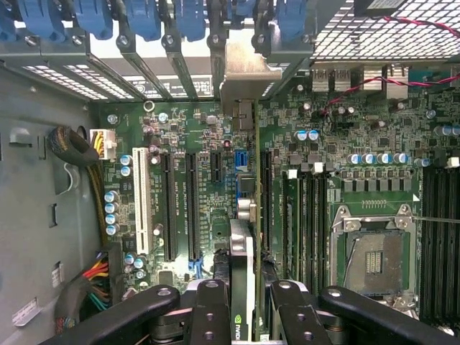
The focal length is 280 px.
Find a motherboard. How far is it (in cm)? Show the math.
Pixel: (342, 170)
Opposite edges: (104, 177), (424, 199)
Apparent size = √((424 − 104)² + (199 − 177)²) = 321 px
Real size ≈ 27.6 cm
Depth = focal length × real size / apparent size = 280 × 27.6 / 321 = 24.1 cm
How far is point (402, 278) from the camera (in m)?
0.25
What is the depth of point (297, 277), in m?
0.24
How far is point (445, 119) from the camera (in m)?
0.24
